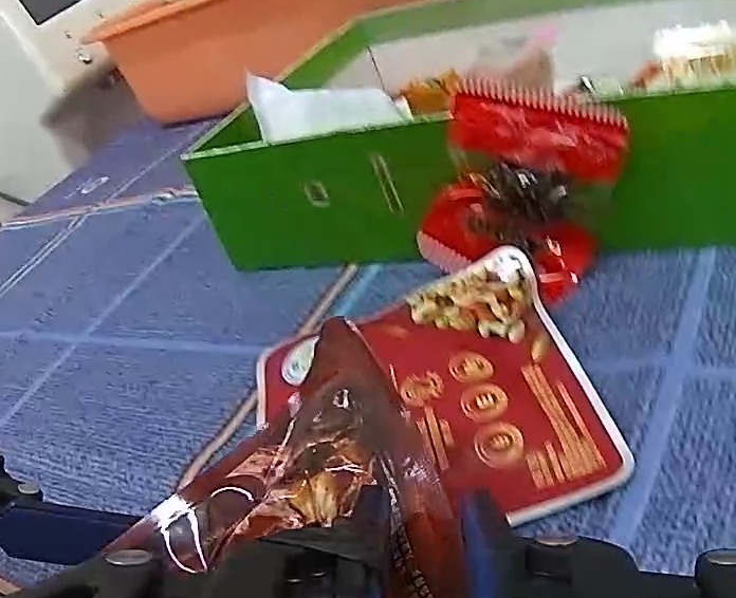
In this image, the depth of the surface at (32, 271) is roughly 551 millimetres.
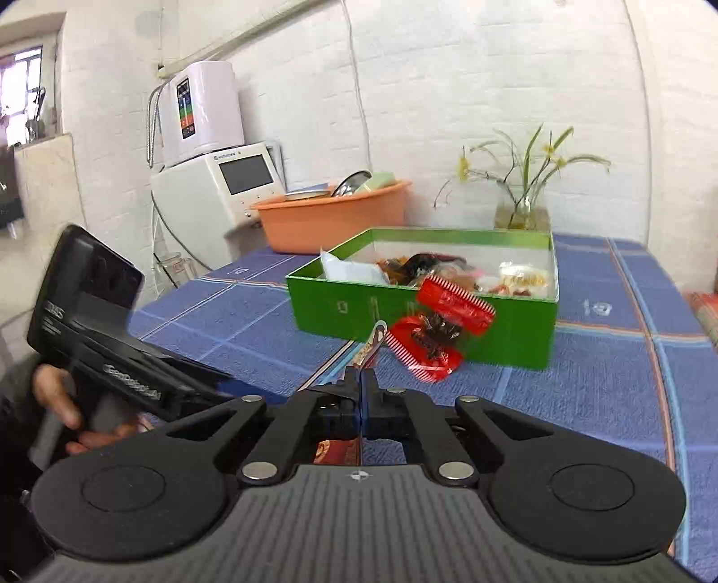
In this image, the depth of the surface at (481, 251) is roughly 448 millimetres.
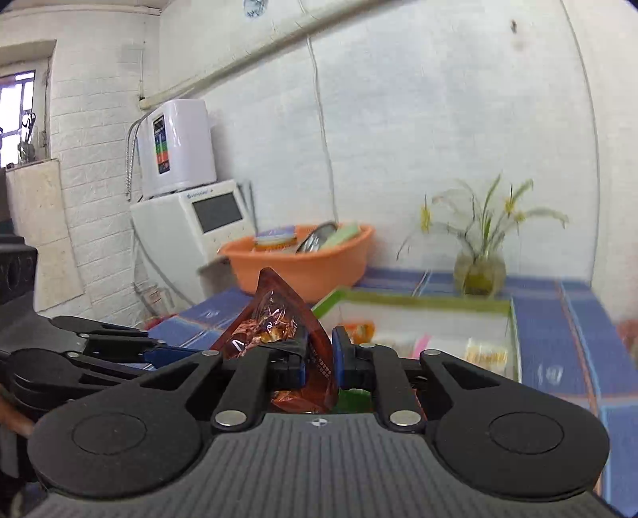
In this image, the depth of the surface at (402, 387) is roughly 67 millimetres.
